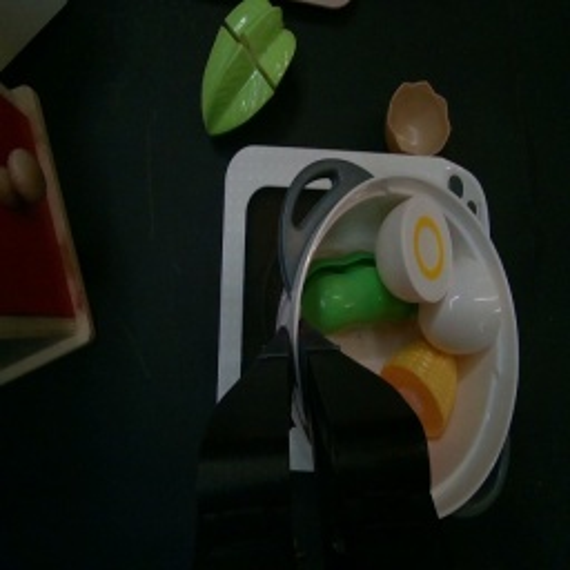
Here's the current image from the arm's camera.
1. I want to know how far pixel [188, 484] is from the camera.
8.6 inches
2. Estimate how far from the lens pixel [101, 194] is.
8.9 inches
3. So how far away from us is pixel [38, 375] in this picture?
8.6 inches
